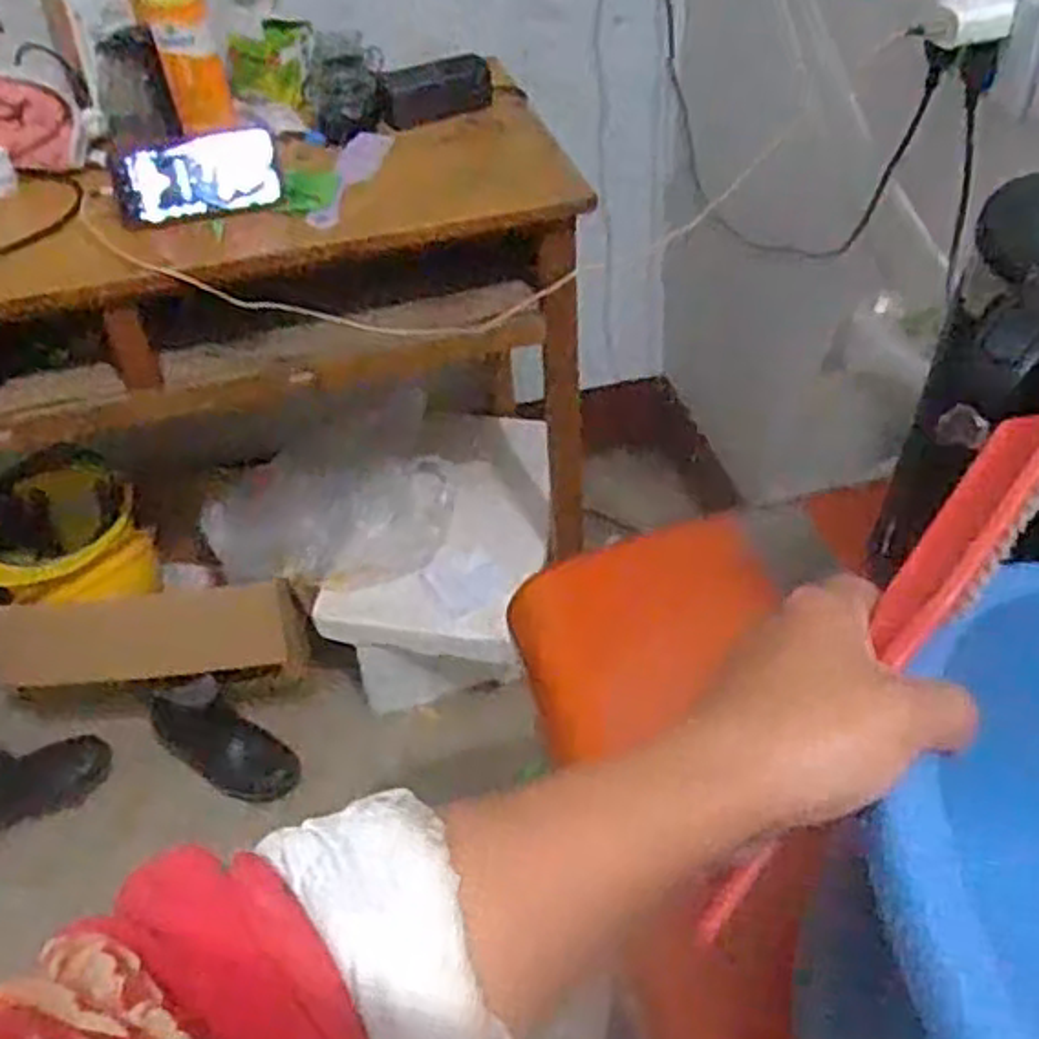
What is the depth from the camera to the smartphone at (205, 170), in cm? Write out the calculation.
Edges: (114, 190), (277, 164)
True span across the line of sight ≈ 14.8 cm
Span in pixels = √((277 − 114)² + (190 − 164)²) = 165 px
Focal length ≈ 1050 px
Distance = focal length × true span / span in pixels = 1050 × 14.8 / 165 = 94.2 cm
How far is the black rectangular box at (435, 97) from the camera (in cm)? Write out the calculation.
Edges: (380, 104), (491, 79)
True span across the line of sight ≈ 11.4 cm
Span in pixels = √((491 − 380)² + (104 − 79)²) = 114 px
Distance = focal length × true span / span in pixels = 1050 × 11.4 / 114 = 105.0 cm
